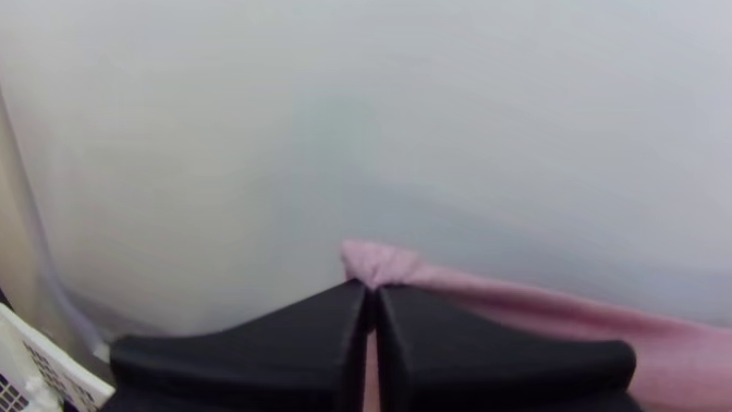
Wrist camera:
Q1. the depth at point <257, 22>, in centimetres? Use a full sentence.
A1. Point <257, 22> appears at a camera distance of 29.5cm.

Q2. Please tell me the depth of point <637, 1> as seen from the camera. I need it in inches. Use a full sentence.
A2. Seen from the camera, point <637, 1> lies at a depth of 8.7in.

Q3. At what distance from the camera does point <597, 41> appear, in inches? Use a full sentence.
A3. Point <597, 41> appears at a camera distance of 9.9in.

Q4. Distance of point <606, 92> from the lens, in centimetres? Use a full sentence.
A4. The camera is separated from point <606, 92> by 27.5cm.

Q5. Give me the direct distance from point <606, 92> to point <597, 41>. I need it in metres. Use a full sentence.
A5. The distance separating point <606, 92> and point <597, 41> is roughly 0.047m.

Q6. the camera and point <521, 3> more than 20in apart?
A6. no

